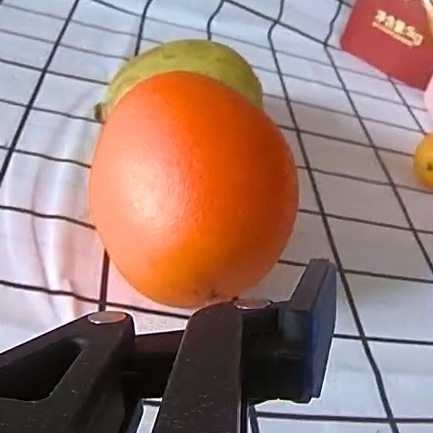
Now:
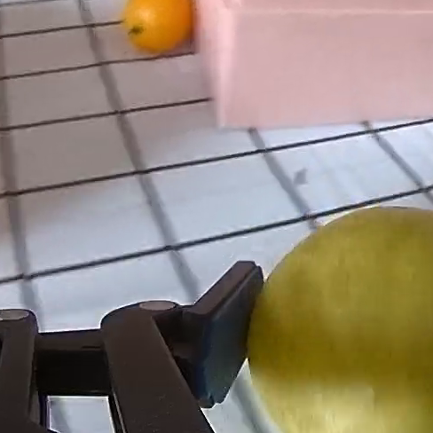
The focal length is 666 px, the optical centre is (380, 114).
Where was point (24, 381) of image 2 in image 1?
on the gripper
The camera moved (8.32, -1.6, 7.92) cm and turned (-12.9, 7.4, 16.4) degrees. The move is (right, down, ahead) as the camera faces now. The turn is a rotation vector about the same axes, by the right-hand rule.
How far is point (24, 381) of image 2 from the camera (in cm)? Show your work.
Same point in image 1: it moves with the camera, so can't triangulate
Estimated depth ≈ 7.1 cm
